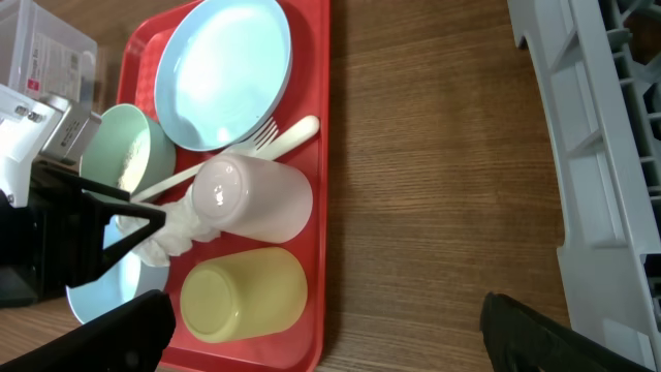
How far ahead of your fingertips is the white cup at (251, 191), counting only the way the gripper faces? [centimetres] -> Something like 14.3 cm.
Could you estimate how far the red tray at (285, 350) is from the fingertips of the gripper? [centimetres] -> I estimate 23.0 cm.
What's the left-right, up-down, front-back correction to get the jaws on the plate at (225, 61)? [centimetres] -> 11.8 cm left, 4.2 cm up and 33.1 cm forward in the hand's frame.
Follow the gripper's pointing line: does it get within 5 cm of the white cup at (251, 191)? -> no
Along the gripper's axis, how far is the yellow cup at (244, 290) ahead of the jaws? [centimetres] -> 10.7 cm ahead.
Which way must you shift to be aligned with the yellow cup at (244, 290): left or right? -> For the yellow cup at (244, 290), it's left.
